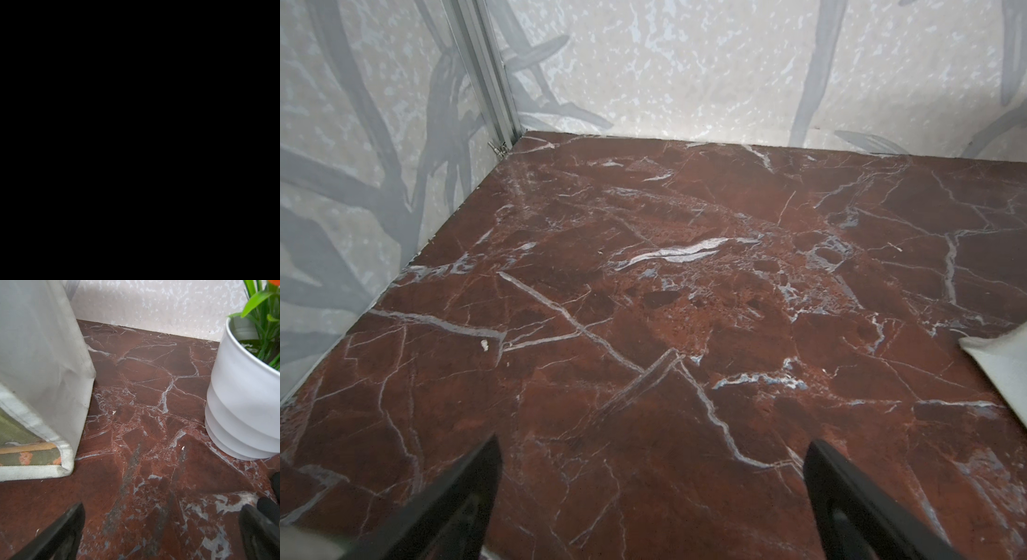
Prompt: How much approach distance remains between the fingertips and the plant @ (x=269, y=406) (cm)? Tell me briefly.
Response: That'd be 4.5 cm.

Prompt: How far is the plant @ (x=269, y=406) laterally from where the fingertips are (cm)? Tell me briefly.
Response: From here, 7.8 cm right.

Prompt: Up or down in the image to point at the plant @ (x=269, y=406)? Tell me briefly.
Response: Up, in its own frame.

